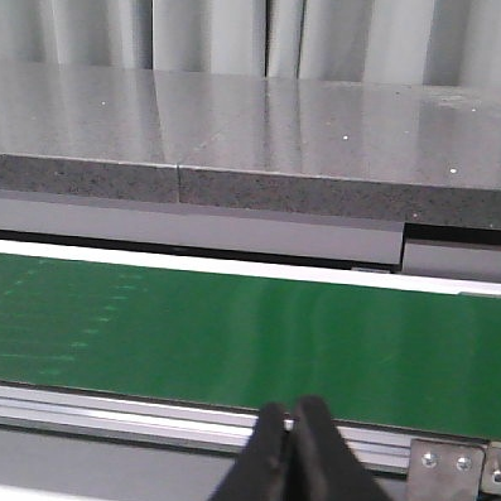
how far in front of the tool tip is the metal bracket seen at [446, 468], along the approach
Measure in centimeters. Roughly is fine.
About 15 cm.
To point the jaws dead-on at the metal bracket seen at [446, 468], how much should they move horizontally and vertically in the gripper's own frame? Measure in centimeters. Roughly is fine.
The gripper should go 7 cm right and 12 cm down.
